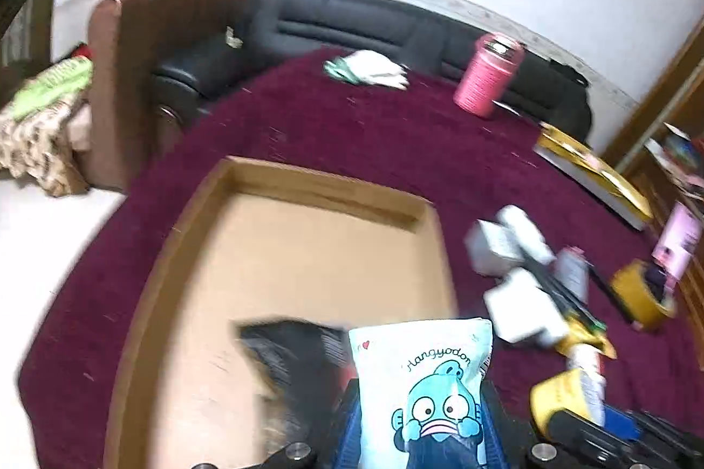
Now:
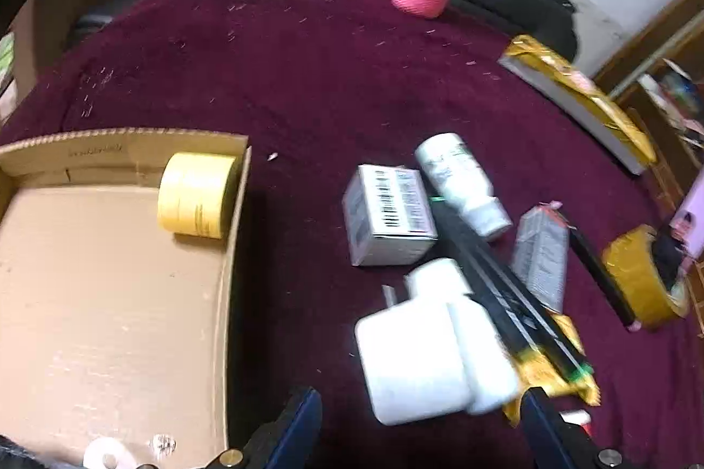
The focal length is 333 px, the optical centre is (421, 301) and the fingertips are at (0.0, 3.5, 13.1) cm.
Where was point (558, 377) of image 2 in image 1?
[588, 333]
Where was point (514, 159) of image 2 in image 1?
[550, 219]
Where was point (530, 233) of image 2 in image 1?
[562, 261]
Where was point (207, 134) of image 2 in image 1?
[394, 191]
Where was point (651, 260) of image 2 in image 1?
[642, 281]
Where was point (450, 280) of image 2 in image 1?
[530, 279]
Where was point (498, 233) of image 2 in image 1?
[549, 262]
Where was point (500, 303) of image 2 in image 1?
[555, 294]
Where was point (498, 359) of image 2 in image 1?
[557, 319]
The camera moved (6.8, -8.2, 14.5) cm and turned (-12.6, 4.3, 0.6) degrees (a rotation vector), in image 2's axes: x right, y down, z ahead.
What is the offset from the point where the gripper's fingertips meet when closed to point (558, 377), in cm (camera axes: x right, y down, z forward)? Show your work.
Same point in image 1: (588, 333)
Lens distortion: noticeable, but triangulation still works here
Corrected for the turn = (588, 333) rotated by (12.6, -4.3, -0.6) degrees = (558, 258)
Disparity in y = 258 - 377 = -119 px
Pixels from centre = 258 - 301 = -43 px
Depth = (focal length * move down - pixels from centre * move ahead) / disparity = (333 * (-8.2) - (-43) * 14.5) / (-119) = (-2730.6 - (-623.5)) / (-119) = -2107.1 / (-119) = 17.7 cm
Right of the camera ~ 7.9 cm
Down from the camera ~ 4.4 cm
Offset = (right, down, depth) - fingertips = (7.9, 4.4, 17.7) - (0.0, 3.5, 13.1) = (7.9, 0.9, 4.6) cm
If I closed now, would that point be between the fingertips? no
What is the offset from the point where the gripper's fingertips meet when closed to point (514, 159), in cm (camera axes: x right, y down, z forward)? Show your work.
Same point in image 1: (550, 219)
Lens distortion: too large to triangulate
Depth by eye ~ 29.5 cm
Right of the camera ~ 9.1 cm
Down from the camera ~ -13.9 cm
Offset = (right, down, depth) - fingertips = (9.1, -13.9, 29.5) - (0.0, 3.5, 13.1) = (9.1, -17.4, 16.4) cm
If I closed now, would that point be between the fingertips? no
